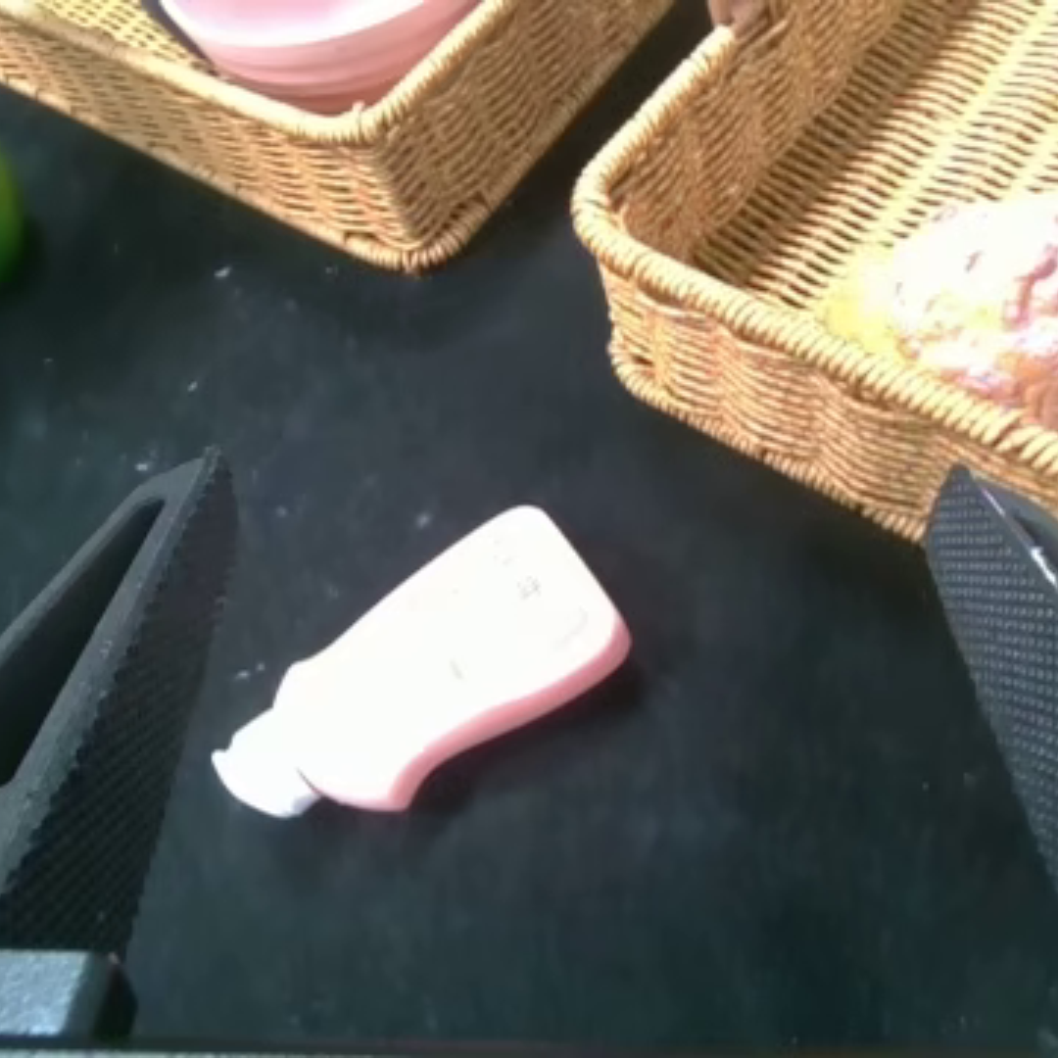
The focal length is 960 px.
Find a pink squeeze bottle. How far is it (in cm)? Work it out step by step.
Location: (495, 636)
Endpoints: (243, 802), (588, 572)
Apparent size = sqrt((588 - 243)**2 + (802 - 572)**2) = 415 px
Real size ~ 11.3 cm
Depth = focal length * real size / apparent size = 960 * 11.3 / 415 = 26.1 cm
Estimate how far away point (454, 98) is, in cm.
32.0
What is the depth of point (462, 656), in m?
0.25
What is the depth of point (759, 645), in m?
0.26
